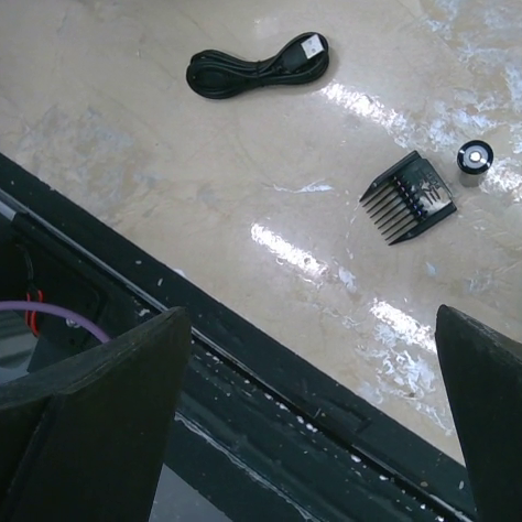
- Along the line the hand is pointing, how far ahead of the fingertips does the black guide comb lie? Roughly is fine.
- Approximately 14 cm
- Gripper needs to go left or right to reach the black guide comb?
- Right
